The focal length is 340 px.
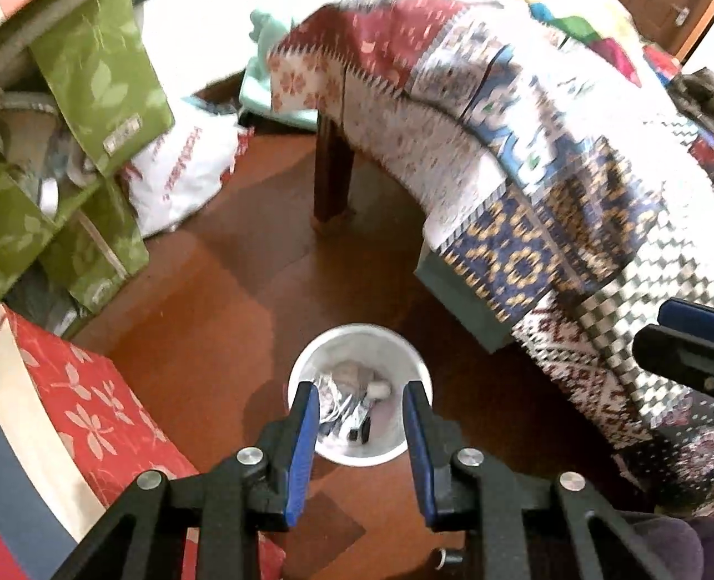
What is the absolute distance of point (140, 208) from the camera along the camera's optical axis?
61.9 cm

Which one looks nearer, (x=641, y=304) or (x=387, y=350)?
(x=641, y=304)

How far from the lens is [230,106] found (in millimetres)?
846

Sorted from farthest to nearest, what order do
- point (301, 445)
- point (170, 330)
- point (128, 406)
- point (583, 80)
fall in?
point (170, 330) → point (128, 406) → point (583, 80) → point (301, 445)

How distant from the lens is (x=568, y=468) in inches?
22.65

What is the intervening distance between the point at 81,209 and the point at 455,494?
2.088 feet

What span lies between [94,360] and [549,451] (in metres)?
0.91

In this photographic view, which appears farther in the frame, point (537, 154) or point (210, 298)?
point (210, 298)

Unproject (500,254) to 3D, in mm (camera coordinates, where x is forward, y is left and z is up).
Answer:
(324, -145, 37)

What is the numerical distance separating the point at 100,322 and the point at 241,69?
2.674ft

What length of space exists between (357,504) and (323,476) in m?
0.08

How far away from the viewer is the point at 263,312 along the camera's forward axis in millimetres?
648

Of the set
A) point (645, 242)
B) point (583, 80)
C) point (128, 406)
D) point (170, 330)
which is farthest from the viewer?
point (170, 330)

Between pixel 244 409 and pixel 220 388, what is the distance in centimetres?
6.0

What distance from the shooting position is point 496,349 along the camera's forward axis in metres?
0.65

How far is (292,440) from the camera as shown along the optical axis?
3.33 inches

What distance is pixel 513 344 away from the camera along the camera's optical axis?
2.228ft

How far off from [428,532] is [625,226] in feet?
1.95

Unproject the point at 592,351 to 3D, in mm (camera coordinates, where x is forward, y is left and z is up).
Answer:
(311, -263, -65)

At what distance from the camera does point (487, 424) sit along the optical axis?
605mm

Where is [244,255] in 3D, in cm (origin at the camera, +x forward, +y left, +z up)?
(69.1, 23.7, 7.4)

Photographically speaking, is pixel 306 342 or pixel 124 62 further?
pixel 306 342

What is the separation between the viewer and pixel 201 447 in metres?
0.53
